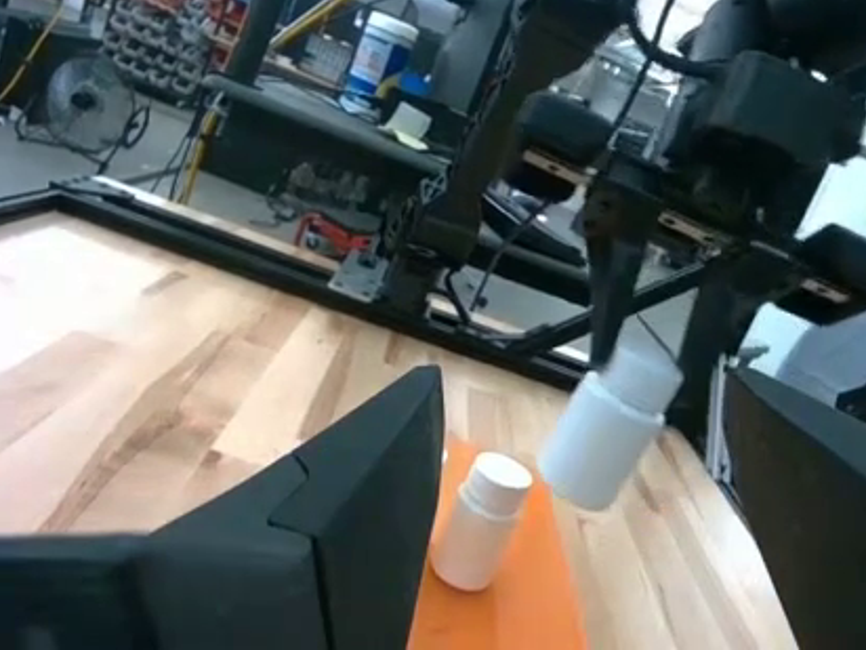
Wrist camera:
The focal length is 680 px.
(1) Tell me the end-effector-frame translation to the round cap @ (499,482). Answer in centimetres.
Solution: Left 2.6 cm, then down 19.0 cm, then forward 23.2 cm
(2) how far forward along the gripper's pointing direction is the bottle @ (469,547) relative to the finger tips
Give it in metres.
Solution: 0.220 m
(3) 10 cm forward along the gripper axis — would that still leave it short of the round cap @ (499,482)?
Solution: Yes
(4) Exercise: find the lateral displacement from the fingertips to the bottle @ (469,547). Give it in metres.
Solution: Left 0.043 m
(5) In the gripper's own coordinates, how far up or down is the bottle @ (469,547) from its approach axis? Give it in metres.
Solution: Down 0.226 m
